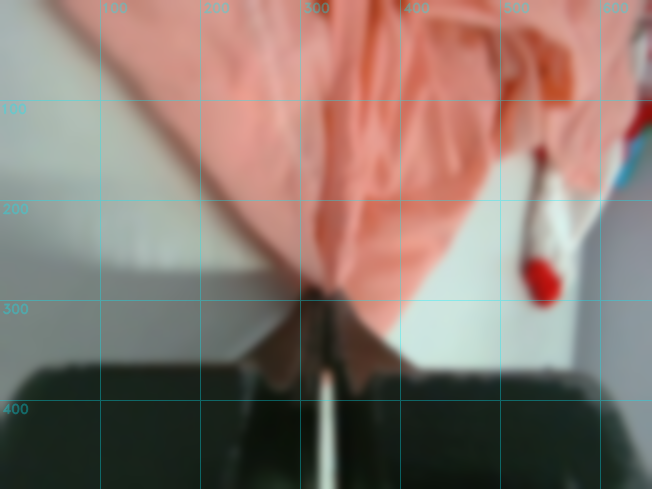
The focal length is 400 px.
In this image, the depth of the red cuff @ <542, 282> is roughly 36.3 centimetres.
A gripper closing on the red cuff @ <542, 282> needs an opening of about 2.7 centimetres.
